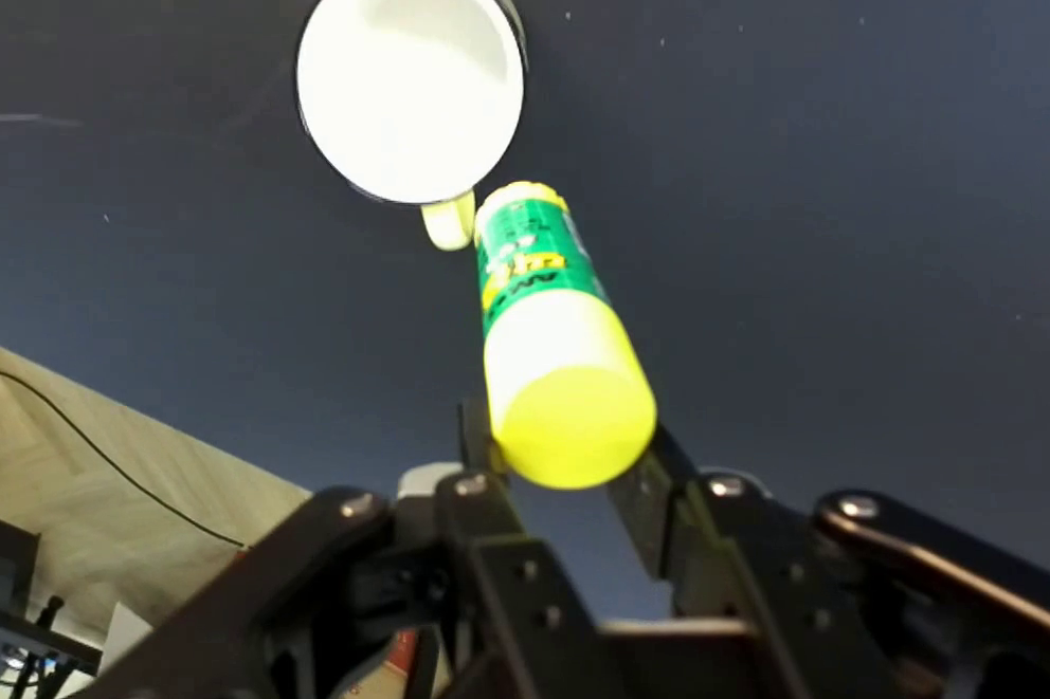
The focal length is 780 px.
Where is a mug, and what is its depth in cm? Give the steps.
Position in the image: (412, 53)
Edge pixels: (301, 116), (519, 116)
Size in pixels = 519 − 301 = 218 px
Actual size ≈ 8.9 cm
Distance from the camera = focal length × actual size / size in pixels = 780 × 8.9 / 218 = 31.8 cm
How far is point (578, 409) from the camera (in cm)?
14.2
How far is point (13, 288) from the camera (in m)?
0.50
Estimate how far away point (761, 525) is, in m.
0.12
